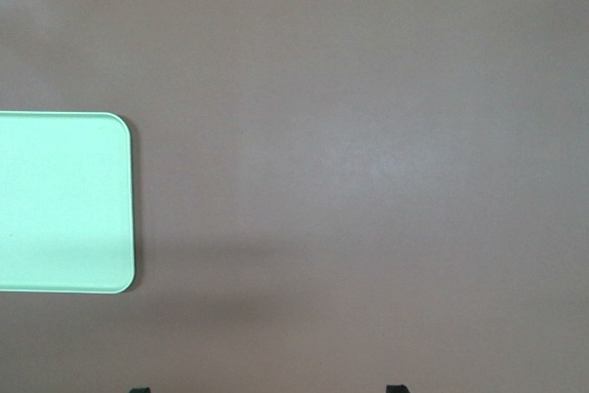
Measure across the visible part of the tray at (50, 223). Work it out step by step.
Physical span ≈ 26.6 cm
Opposite edges: (49, 112), (49, 290)
Span in the image = 290 - 112 = 178 px
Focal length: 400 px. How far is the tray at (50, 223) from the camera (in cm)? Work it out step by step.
Distance from the camera = focal length × physical span / span in the image = 400 × 26.6 / 178 = 59.8 cm
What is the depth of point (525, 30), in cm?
54.7
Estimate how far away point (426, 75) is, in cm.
55.8
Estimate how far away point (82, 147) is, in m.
0.578
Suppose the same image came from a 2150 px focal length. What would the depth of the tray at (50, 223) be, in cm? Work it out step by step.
Distance from the camera = focal length × physical span / span in the image = 2150 × 26.6 / 178 = 321.3 cm
